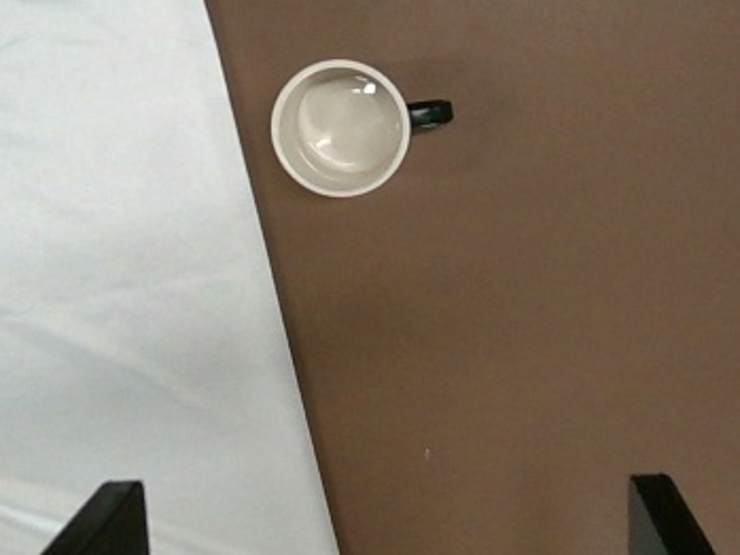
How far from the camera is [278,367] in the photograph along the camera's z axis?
70.4 cm

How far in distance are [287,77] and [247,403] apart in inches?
10.78

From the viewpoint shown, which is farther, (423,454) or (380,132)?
(423,454)

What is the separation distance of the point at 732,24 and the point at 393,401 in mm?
413

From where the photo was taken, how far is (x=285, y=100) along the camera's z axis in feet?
2.001

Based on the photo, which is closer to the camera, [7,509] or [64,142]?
[64,142]

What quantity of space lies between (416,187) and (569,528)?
330 mm

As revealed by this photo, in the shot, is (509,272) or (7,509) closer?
(509,272)

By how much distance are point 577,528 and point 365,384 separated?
22.7 cm

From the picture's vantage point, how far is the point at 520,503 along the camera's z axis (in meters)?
0.726

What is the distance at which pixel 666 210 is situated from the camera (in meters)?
0.647

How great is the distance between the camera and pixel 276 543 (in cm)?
74.5

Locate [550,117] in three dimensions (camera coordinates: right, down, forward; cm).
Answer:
(14.3, -12.7, 63.5)

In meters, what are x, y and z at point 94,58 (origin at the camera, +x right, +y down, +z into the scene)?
(-0.214, -0.172, 0.646)

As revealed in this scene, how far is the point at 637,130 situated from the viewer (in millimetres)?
632

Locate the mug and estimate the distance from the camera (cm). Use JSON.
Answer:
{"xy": [340, 128], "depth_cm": 64.9}

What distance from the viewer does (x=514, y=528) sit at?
28.85 inches

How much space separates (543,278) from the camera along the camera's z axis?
26.40 inches
